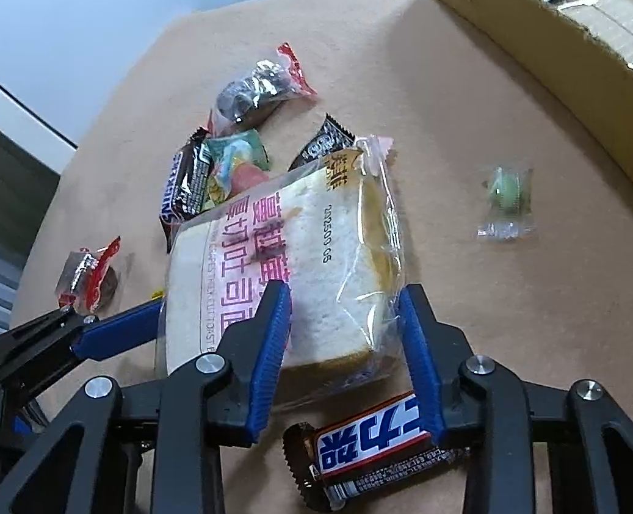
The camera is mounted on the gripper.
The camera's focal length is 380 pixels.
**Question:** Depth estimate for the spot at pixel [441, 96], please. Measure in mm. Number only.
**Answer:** 180

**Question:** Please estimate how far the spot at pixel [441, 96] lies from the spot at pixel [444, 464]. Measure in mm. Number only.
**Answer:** 177

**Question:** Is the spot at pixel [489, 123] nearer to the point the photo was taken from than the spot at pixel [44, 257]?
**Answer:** yes

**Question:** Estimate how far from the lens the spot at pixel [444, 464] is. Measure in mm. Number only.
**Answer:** 123

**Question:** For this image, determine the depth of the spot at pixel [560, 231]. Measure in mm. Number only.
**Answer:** 132

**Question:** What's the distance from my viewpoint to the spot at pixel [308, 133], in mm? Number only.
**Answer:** 214

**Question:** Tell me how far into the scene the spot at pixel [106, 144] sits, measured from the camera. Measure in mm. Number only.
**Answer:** 340

